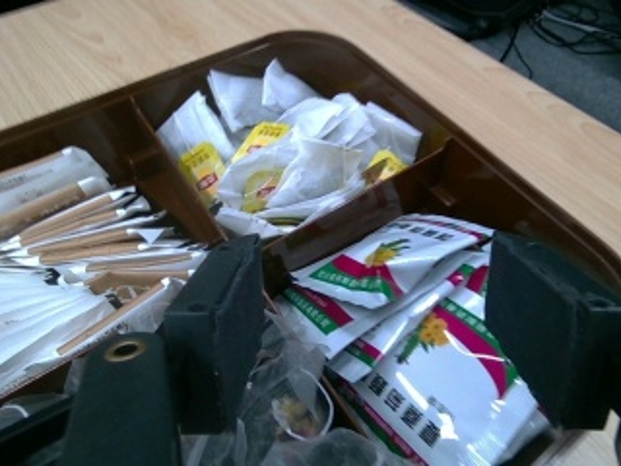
Of the yellow tags at [204, 167] and pixel [573, 420], the one in front from the camera's view is pixel [573, 420].
Of pixel [249, 82] and the brown tray at [548, 224], the one in front from the camera's view is the brown tray at [548, 224].
Of pixel [453, 366] and pixel [16, 210], the one in front from the camera's view is pixel [453, 366].
Of pixel [406, 121] and pixel [424, 426], the one in front from the camera's view is pixel [424, 426].
